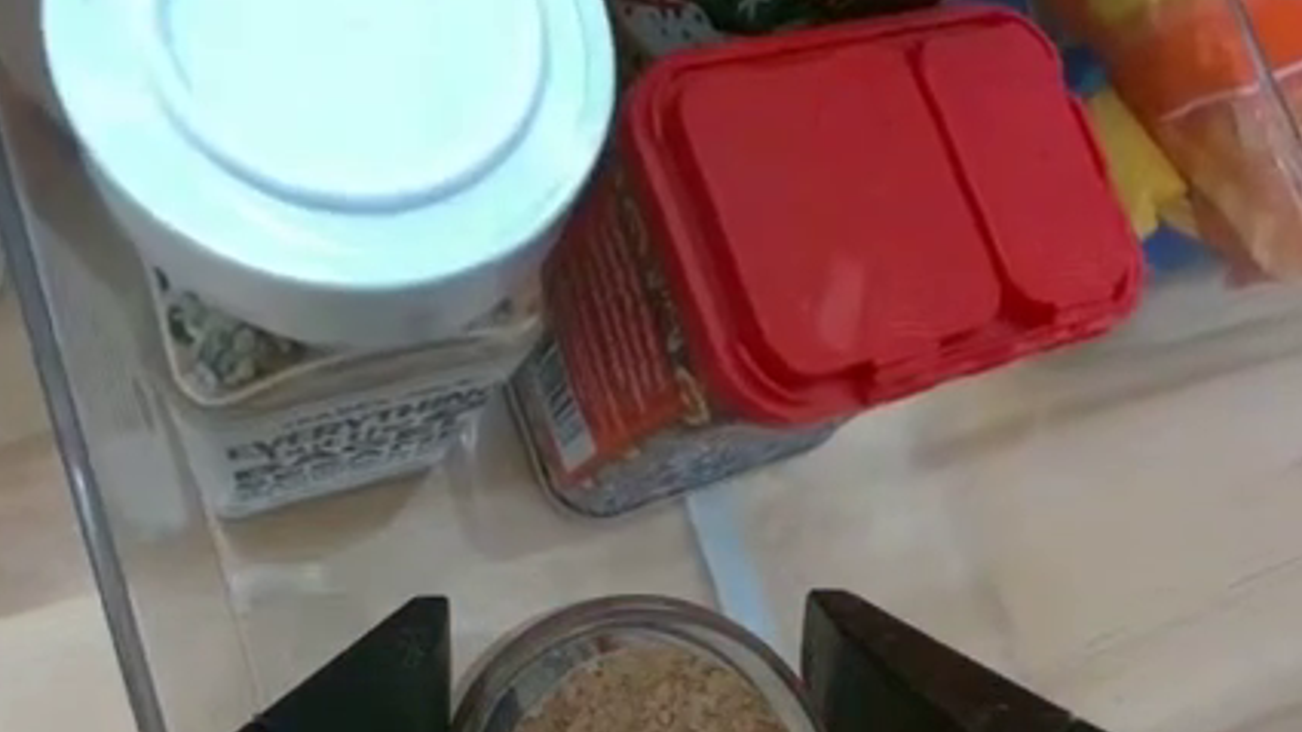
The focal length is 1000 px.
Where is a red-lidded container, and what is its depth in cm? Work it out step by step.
Pixel: (853, 234)
Edge pixels: (714, 46), (858, 410)
Span in the image = sqrt((858 - 714)^2 + (410 - 46)^2) = 391 px
Actual span ≈ 4.7 cm
Distance from the camera = focal length * actual span / span in the image = 1000 * 4.7 / 391 = 12.0 cm
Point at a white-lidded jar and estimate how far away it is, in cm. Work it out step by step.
Pixel: (335, 75)
Edge pixels: (75, 128), (605, 128)
Span in the image = 605 - 75 = 530 px
Actual span ≈ 4.0 cm
Distance from the camera = focal length * actual span / span in the image = 1000 * 4.0 / 530 = 7.5 cm
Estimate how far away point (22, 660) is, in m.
0.164
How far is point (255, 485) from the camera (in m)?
0.141
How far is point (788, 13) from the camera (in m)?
0.131
